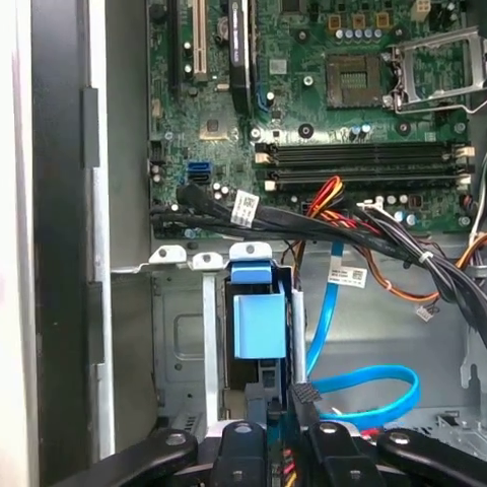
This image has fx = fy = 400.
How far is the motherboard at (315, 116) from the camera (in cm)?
30.4
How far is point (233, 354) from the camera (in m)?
0.169
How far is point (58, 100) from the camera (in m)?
0.151
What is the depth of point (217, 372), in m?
0.168
